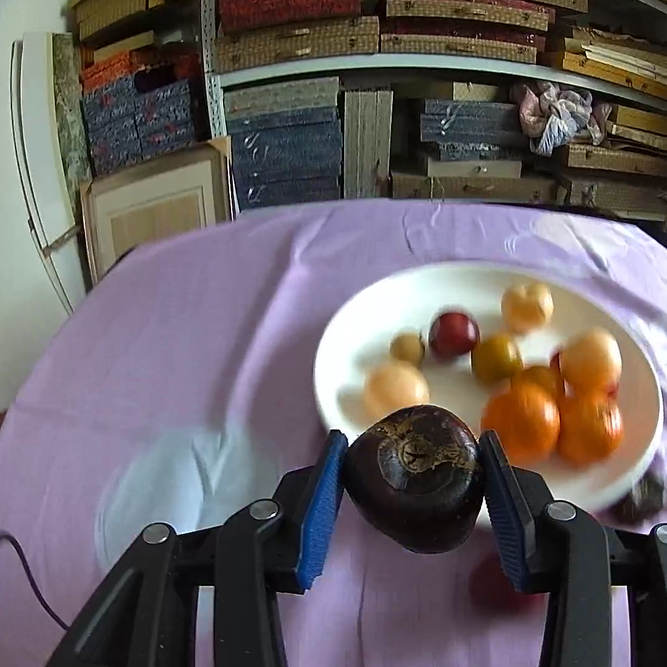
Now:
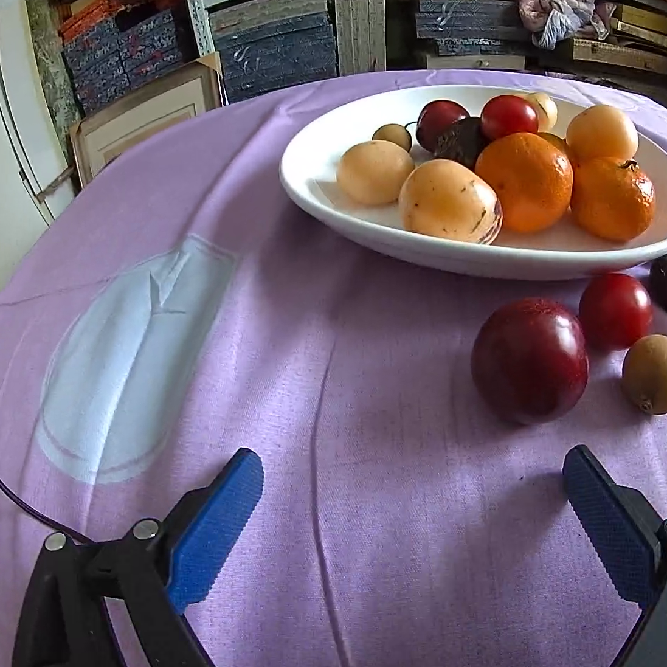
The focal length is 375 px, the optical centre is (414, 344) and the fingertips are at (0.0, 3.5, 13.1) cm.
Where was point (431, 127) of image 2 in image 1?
[444, 343]
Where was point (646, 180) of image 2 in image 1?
[617, 414]
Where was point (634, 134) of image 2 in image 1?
[616, 351]
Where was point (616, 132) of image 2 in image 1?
[601, 363]
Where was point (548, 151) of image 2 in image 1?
[543, 408]
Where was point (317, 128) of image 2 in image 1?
[341, 323]
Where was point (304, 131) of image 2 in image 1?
[331, 327]
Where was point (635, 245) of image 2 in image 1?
[602, 480]
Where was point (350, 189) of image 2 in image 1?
[373, 410]
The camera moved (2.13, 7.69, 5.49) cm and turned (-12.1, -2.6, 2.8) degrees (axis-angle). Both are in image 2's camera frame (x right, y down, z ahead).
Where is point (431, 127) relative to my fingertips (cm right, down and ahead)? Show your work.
Match in image 1: (444, 343)
Lens distortion: too large to triangulate
Depth by eye ≈ 21.3 cm
Right of the camera ≈ 1.1 cm
Down from the camera ≈ -14.0 cm
Offset = (right, down, depth) - fingertips = (1.1, -14.0, 21.3) - (0.0, 3.5, 13.1) = (1.1, -17.5, 8.2) cm
Would closing now pinch that exact spot? no
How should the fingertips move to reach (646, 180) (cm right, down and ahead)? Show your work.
Match in image 1: (617, 414)
Lens distortion: too large to triangulate
Depth by eye ≈ 14.7 cm
Right of the camera ≈ 11.6 cm
Down from the camera ≈ -8.1 cm
Offset = (right, down, depth) - fingertips = (11.6, -8.1, 14.7) - (0.0, 3.5, 13.1) = (11.6, -11.6, 1.6) cm
Would closing now pinch that exact spot? no
